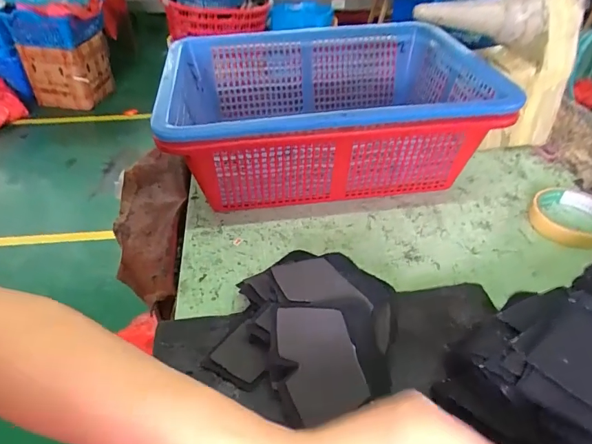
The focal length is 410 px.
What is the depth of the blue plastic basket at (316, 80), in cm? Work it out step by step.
Edges: (152, 120), (522, 89)
Real size ≈ 50.5 cm
Apparent size = sqrt((522 - 152)^2 + (120 - 89)^2) = 371 px
Depth = focal length * real size / apparent size = 410 * 50.5 / 371 = 55.8 cm
